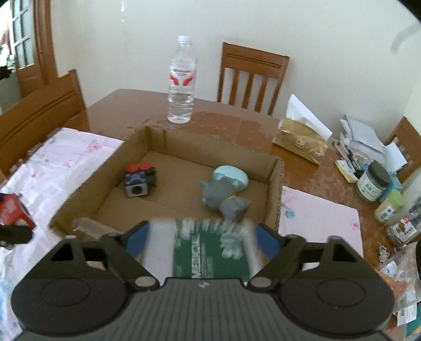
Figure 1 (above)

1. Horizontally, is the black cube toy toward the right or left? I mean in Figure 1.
left
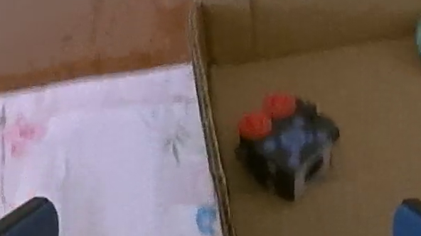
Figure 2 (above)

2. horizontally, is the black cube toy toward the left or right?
right
